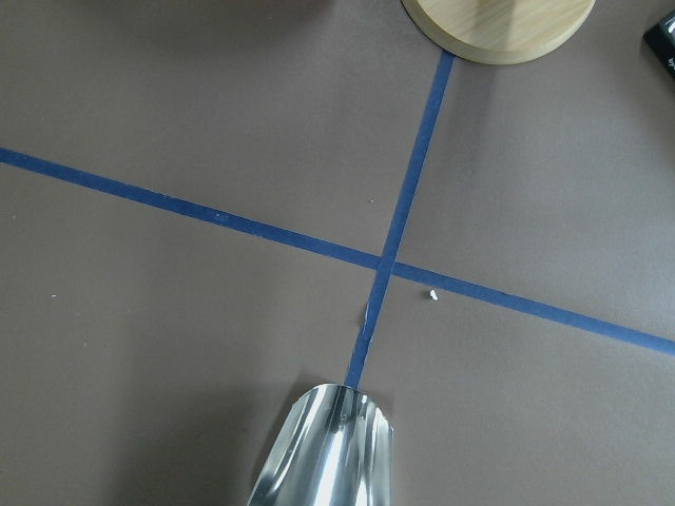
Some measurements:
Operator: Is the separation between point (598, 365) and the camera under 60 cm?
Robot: yep
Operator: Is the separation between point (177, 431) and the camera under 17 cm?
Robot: nope
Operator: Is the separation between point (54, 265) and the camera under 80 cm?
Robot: yep
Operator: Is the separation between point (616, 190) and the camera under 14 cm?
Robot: nope
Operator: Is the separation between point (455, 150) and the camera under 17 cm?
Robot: nope
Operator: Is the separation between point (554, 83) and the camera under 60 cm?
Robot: yep
